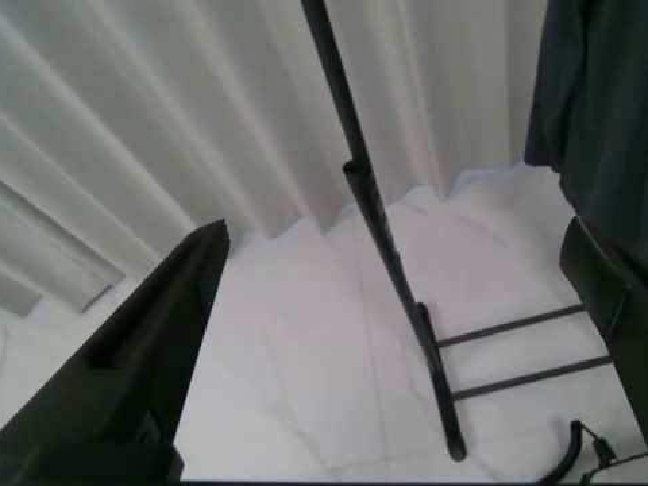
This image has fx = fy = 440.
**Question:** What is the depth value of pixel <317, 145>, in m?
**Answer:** About 1.347 meters

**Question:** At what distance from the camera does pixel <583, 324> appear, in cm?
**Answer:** About 104.0 centimeters

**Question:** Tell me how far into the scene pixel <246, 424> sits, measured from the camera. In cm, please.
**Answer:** About 120.3 centimeters

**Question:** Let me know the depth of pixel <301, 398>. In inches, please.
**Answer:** About 47.0 inches

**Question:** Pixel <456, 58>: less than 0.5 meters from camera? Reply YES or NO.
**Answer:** NO

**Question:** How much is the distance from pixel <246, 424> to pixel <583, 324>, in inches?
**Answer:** About 36.3 inches

